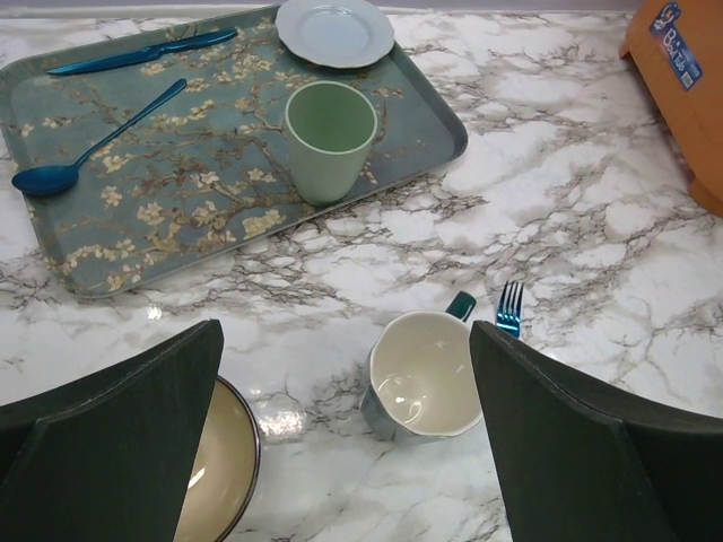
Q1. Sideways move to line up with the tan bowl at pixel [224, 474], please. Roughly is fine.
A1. About 4 in to the left, I think.

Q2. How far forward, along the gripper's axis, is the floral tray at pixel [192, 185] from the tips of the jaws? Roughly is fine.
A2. About 11 in, forward only.

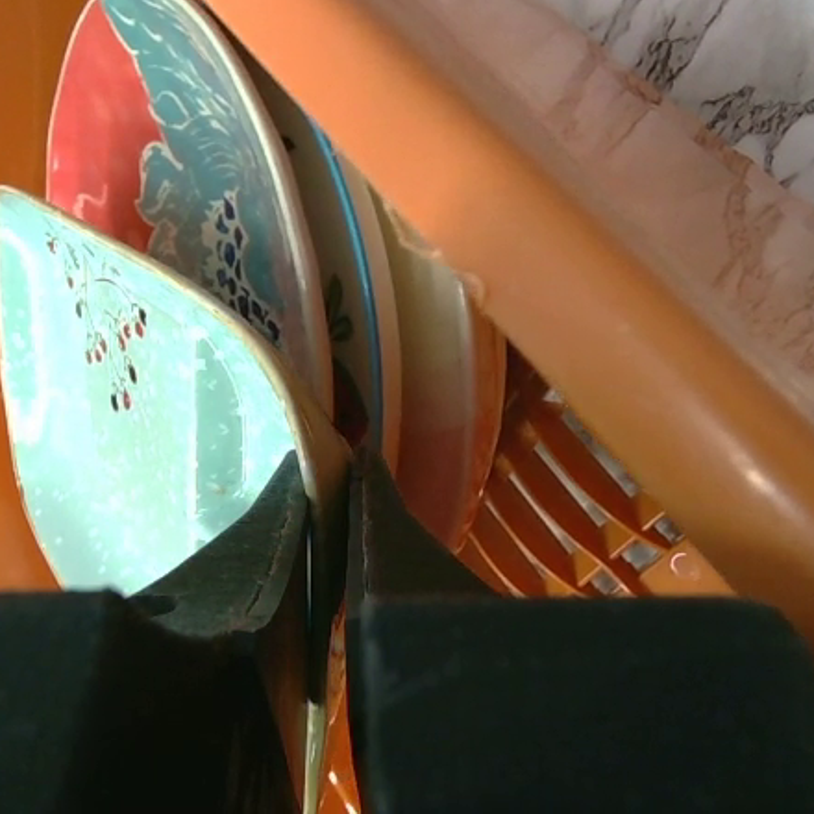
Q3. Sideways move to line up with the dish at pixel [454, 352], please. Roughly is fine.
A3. About 1 in to the right, I think.

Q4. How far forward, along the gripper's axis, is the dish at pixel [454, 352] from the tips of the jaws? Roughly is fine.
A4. About 1 in, forward only.

